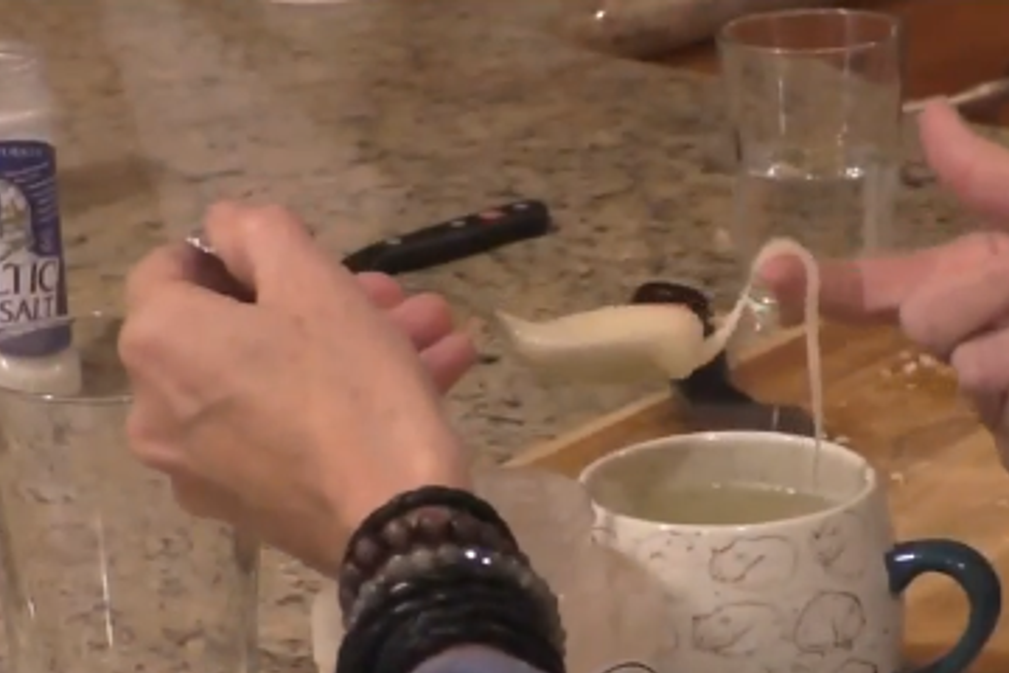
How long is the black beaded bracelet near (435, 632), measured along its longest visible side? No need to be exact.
0.06m
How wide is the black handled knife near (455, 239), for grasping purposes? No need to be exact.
0.02m
